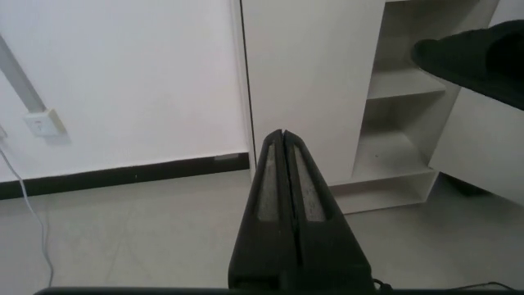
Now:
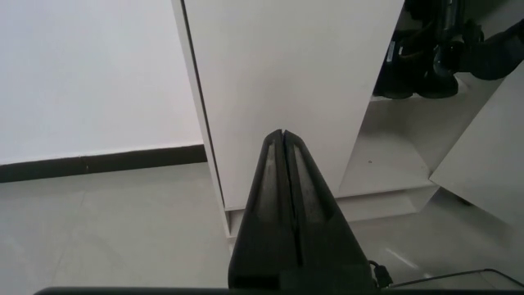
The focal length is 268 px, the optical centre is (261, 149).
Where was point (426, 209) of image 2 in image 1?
[431, 198]
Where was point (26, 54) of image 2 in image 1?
[108, 81]
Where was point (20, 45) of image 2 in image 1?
[106, 75]
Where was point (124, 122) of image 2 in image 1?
[172, 134]
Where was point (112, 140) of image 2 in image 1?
[160, 151]
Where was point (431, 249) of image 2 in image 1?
[435, 228]
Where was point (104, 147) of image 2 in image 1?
[153, 157]
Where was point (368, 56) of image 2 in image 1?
[364, 60]
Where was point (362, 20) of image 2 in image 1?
[357, 36]
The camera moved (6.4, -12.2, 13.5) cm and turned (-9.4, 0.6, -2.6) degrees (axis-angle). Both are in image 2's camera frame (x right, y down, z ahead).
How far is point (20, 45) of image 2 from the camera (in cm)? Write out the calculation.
In image 1: (106, 75)
Lens distortion: small
With the camera's turn undone = (106, 75) rotated by (9.4, -0.6, 2.6) degrees = (97, 17)
Disparity in x = 97 - 20 = 77 px
Pixels from centre = 97 - 261 = -164 px
Depth = (focal length * move right - pixels from centre * move ahead) / disparity = (268 * 6.4 - (-164) * 13.5) / 77 = (1715.2 - (-2214)) / 77 = 3929.2 / 77 = 51.0 cm
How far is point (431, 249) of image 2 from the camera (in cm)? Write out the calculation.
In image 1: (435, 228)
Lens distortion: small
With the camera's turn undone = (435, 228) rotated by (9.4, -0.6, 2.6) degrees = (422, 189)
Disparity in y = 189 - 249 = -60 px
Pixels from centre = 189 - 149 = 40 px
Depth = (focal length * move down - pixels from centre * move ahead) / disparity = (268 * (-12.2) - 40 * 13.5) / (-60) = (-3269.6 - 540) / (-60) = -3809.6 / (-60) = 63.5 cm
